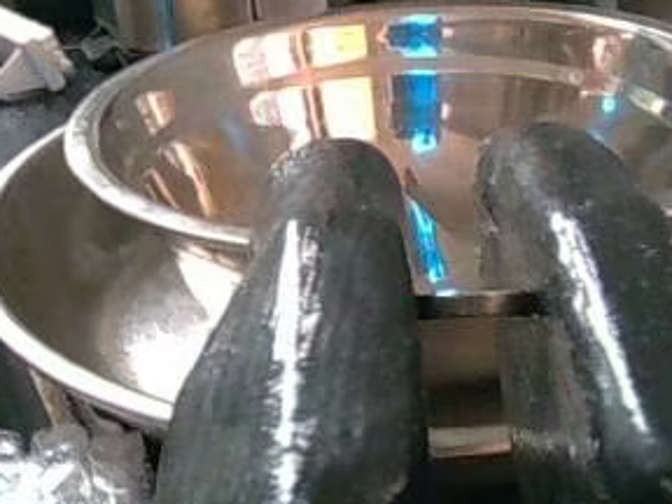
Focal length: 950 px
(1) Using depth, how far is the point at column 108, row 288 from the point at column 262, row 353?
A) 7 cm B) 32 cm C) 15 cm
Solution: C
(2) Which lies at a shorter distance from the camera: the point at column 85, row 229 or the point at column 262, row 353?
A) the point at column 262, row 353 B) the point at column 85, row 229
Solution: A
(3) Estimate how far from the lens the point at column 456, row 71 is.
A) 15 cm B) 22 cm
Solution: B
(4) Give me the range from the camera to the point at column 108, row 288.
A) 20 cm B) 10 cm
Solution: A
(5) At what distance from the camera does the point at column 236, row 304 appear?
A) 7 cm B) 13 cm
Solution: A
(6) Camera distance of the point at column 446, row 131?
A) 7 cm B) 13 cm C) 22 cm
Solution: C
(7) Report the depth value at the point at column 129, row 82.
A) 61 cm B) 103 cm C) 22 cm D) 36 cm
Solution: C
